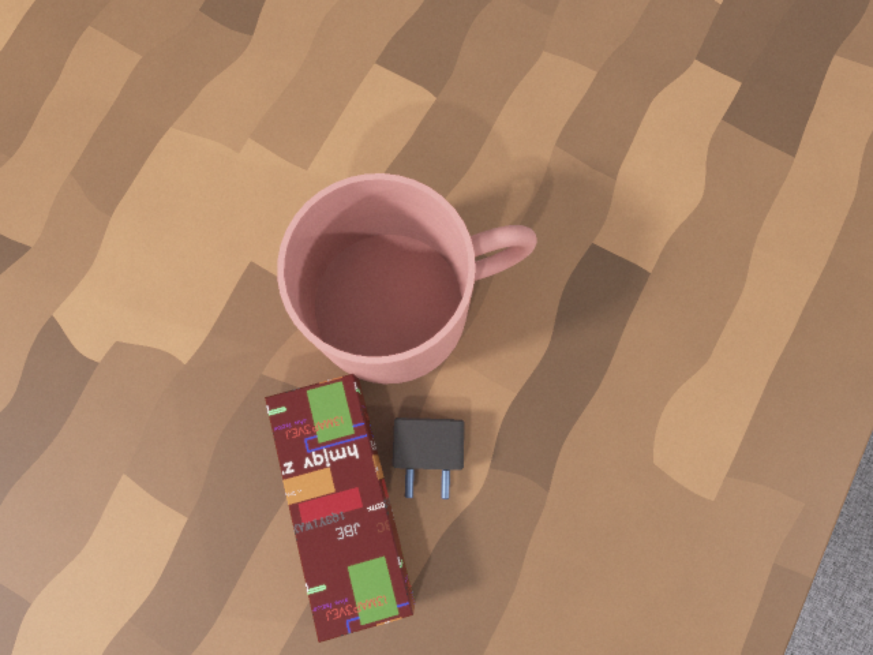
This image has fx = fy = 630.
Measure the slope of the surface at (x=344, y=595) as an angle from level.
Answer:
0°
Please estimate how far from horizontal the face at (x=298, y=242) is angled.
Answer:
90°
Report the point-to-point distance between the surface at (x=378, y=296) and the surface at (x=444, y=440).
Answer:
88 mm
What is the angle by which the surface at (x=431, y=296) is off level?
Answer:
0°
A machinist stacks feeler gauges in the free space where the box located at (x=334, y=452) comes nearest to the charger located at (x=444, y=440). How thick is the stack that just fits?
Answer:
7 mm
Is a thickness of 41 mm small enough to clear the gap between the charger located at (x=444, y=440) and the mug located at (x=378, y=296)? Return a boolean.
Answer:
false
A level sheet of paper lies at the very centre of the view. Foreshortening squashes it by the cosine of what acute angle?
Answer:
12°
